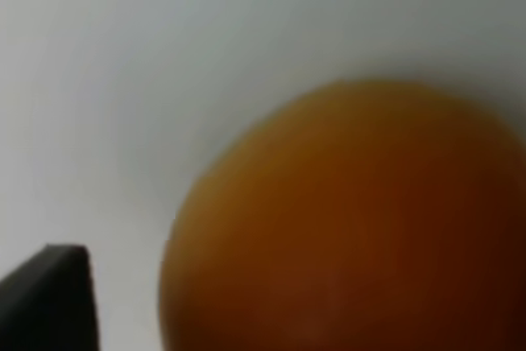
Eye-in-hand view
> For the tool to point directly at the peach located at (371, 244), does it move up or down in the camera picture?
up
